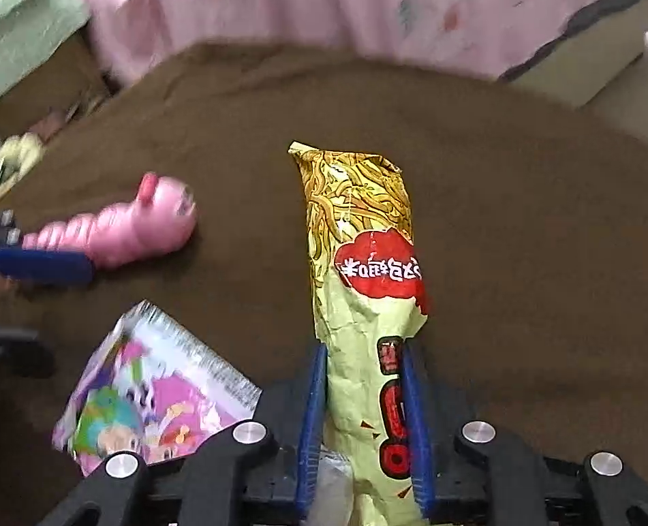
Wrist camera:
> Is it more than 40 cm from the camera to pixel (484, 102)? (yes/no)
No
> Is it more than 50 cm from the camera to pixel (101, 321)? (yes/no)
No
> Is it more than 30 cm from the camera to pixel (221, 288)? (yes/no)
No
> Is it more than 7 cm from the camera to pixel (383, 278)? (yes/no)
Yes
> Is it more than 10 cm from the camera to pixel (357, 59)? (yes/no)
Yes
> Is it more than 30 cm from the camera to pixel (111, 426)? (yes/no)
No
